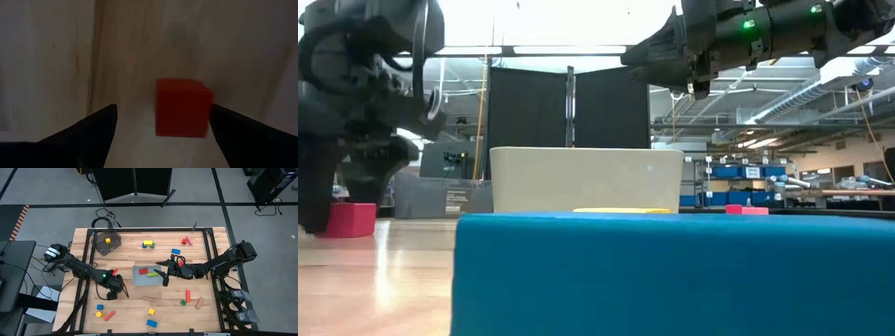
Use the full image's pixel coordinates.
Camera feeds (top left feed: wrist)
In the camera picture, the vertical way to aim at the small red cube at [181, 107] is up.
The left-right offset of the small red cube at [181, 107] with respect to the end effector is 0.3 inches right.
